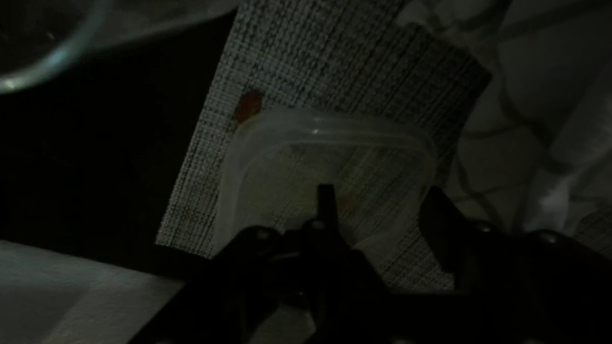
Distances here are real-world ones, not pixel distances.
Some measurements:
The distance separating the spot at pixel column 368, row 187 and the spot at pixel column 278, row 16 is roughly 3.8 inches.
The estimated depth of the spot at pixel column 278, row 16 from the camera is 5.7 inches.
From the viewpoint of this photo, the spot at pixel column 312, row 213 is 8.2 inches away.
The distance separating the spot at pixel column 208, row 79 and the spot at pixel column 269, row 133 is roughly 1.4 inches.
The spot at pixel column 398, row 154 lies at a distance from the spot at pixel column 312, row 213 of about 2.4 inches.
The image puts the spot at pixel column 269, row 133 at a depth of 6.9 inches.
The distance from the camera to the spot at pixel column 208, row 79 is 6.4 inches.
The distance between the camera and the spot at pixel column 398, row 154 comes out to 7.0 inches.
